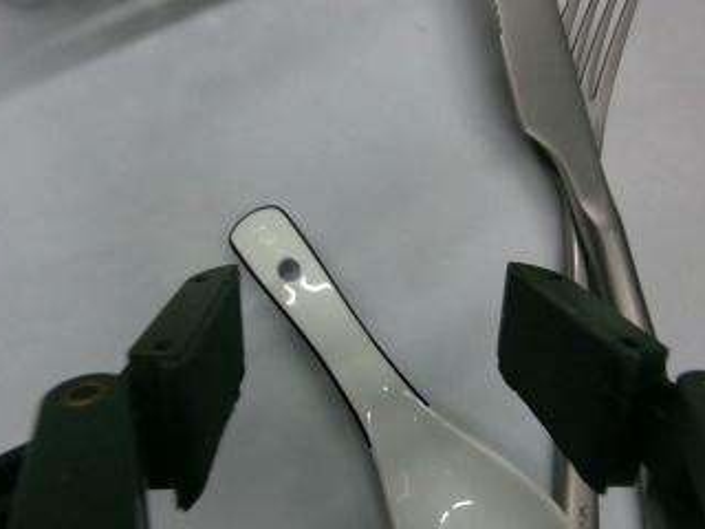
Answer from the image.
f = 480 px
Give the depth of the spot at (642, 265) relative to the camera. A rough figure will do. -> 15 centimeters.
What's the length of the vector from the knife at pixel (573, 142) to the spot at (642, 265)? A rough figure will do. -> 5 centimeters.
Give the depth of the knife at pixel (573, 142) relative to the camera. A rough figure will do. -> 14 centimeters.
